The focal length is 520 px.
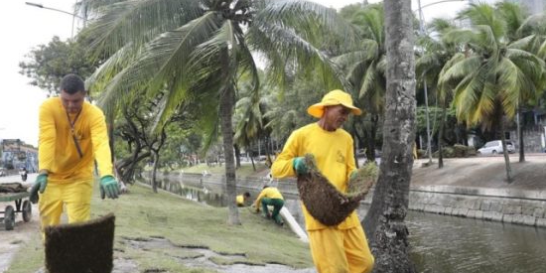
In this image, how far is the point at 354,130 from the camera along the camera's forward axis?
32.5 m

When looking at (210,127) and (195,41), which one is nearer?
(195,41)

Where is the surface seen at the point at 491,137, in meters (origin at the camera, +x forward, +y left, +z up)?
(47.62, -19.95, -0.09)

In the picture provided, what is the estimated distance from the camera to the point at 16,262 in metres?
5.68

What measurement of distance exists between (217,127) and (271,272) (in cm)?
825

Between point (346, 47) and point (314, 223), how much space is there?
26.3 ft

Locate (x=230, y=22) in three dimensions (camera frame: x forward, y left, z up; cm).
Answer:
(1089, 89, 241)

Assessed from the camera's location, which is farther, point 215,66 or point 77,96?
point 215,66

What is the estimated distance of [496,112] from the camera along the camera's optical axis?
20.9 meters

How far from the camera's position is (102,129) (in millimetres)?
4327

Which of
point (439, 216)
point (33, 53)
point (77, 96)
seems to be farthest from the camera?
point (33, 53)

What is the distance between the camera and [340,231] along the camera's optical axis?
4223 mm

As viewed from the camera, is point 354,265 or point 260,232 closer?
point 354,265

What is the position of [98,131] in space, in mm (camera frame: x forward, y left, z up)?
(4287, 1460, 42)

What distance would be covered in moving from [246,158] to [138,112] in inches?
2306

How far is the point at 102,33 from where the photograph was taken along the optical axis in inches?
391

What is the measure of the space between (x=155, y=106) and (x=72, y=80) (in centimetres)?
1642

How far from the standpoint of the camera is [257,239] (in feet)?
33.3

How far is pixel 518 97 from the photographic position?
1882cm

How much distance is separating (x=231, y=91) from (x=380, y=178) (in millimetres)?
6640

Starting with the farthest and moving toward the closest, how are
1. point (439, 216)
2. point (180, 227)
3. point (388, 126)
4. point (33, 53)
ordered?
point (33, 53)
point (439, 216)
point (180, 227)
point (388, 126)

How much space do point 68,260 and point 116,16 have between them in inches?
286

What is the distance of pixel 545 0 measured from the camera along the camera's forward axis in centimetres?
4557
